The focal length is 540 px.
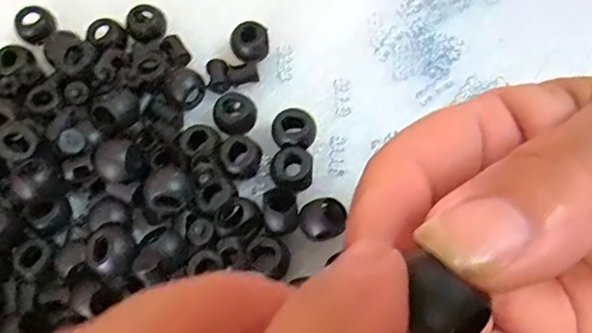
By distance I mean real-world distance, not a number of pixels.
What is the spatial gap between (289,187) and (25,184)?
9.9 centimetres

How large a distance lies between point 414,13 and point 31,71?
171 millimetres

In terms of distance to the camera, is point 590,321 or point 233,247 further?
point 233,247

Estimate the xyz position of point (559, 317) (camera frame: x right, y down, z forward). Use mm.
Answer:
(68, 39, 141)

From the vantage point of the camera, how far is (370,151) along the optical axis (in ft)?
0.720

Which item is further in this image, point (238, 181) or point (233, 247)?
point (238, 181)

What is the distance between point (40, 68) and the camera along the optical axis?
0.240 meters

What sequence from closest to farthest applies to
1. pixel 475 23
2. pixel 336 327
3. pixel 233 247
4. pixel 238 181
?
pixel 336 327, pixel 233 247, pixel 238 181, pixel 475 23

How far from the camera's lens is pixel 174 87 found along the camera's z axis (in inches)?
8.92

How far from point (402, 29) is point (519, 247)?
0.165 m

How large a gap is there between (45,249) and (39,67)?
0.278ft

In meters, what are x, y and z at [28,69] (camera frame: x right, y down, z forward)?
(-0.118, -0.043, 0.239)

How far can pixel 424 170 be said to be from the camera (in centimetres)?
12.2

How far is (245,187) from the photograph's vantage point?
0.215 m

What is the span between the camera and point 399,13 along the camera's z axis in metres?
0.243

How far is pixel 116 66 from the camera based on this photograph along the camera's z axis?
0.226 m

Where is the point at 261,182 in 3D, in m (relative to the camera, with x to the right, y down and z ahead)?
(-0.014, 0.006, 0.215)

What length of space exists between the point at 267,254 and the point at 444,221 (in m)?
0.110

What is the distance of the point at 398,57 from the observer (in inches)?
9.16

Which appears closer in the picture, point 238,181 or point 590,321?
point 590,321

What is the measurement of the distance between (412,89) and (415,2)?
0.044m

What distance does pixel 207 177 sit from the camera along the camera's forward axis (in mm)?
202

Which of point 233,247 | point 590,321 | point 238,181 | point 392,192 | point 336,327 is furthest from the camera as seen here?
point 238,181
